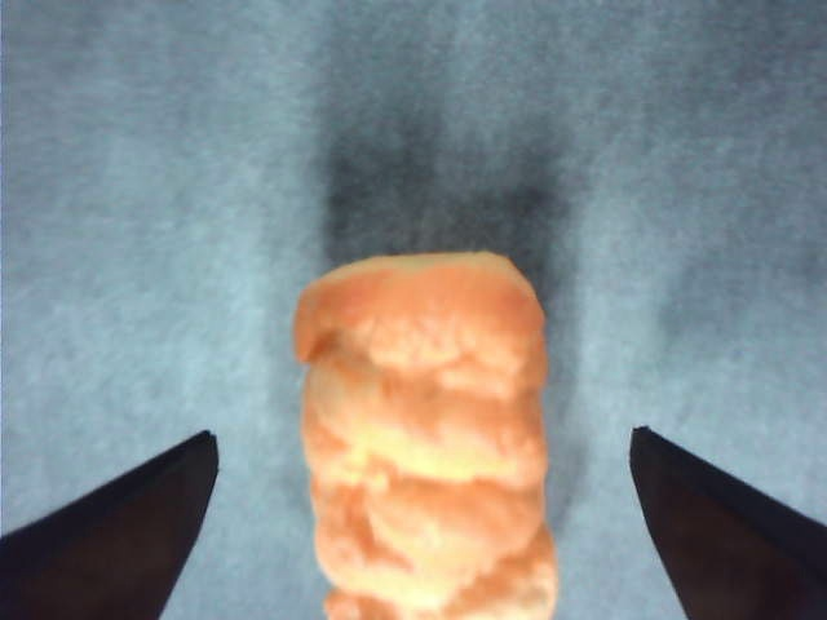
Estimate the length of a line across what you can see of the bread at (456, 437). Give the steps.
Real size ≈ 5.0 cm
Edges: (303, 445), (542, 434)
Size in the image = √((542 − 303)² + (445 − 434)²) = 239 px
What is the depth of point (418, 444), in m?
0.110
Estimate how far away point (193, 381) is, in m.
0.173
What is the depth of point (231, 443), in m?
0.177
